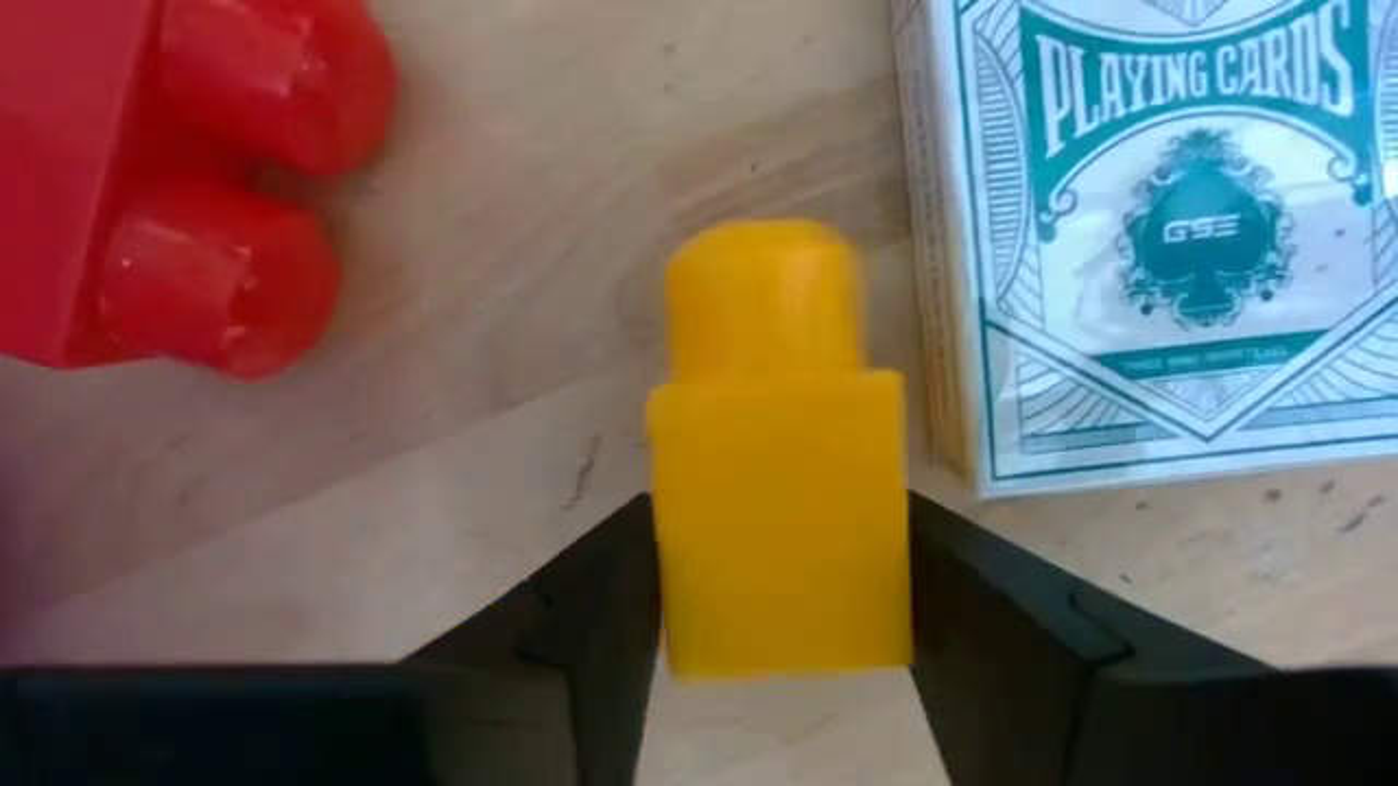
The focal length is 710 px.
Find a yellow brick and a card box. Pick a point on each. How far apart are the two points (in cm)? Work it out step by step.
Yellow brick: at (776, 468), depth ≈ 8.8 cm
Card box: at (1158, 219), depth ≈ 9.1 cm
Gap across the image ≈ 6.0 cm
Depth gap = 9.1 - 8.8 = 0.3 cm
Distance = √(gap across the image² + depth gap²) = √(6.0² + 0.3²) = 6.0 cm
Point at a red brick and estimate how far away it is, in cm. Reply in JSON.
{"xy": [178, 175], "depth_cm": 9.1}
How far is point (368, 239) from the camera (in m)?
0.112
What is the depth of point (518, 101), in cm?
11.0
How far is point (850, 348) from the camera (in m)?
0.092
